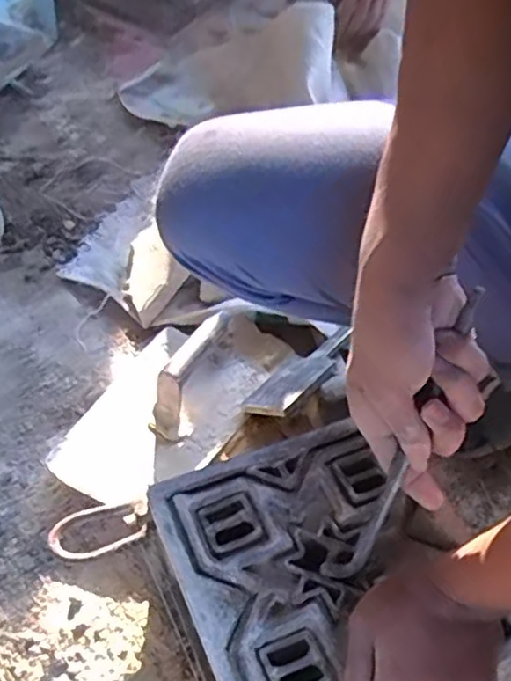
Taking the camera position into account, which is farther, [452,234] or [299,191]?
[299,191]

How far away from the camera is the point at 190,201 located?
495 millimetres

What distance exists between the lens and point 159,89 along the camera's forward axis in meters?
1.089

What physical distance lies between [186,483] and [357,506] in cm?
14.0

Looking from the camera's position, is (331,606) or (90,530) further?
(90,530)

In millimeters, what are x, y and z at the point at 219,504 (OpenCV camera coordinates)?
(-29, 134, 510)

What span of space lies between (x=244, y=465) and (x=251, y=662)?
0.160m

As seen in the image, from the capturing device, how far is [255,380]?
0.717 m

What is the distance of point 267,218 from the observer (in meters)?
0.501

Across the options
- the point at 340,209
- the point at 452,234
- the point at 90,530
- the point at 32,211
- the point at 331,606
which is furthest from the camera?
the point at 32,211

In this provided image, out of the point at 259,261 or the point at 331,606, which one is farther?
the point at 259,261

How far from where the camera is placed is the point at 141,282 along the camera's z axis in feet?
2.639

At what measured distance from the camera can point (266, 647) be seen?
43.9 cm

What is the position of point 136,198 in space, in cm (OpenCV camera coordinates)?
(-16.2, -18.1, 93.1)

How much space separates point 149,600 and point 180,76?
826 millimetres

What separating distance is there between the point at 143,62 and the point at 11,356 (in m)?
0.593

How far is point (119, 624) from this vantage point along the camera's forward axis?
559 mm

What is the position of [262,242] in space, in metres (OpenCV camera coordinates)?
(0.004, -0.067, 0.508)

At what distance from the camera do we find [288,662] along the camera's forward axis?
1.421ft

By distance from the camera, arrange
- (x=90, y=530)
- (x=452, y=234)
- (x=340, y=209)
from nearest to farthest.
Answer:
(x=452, y=234), (x=340, y=209), (x=90, y=530)

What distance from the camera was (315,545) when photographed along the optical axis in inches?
19.39

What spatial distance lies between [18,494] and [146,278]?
0.300 metres

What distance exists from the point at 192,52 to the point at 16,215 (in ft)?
1.358
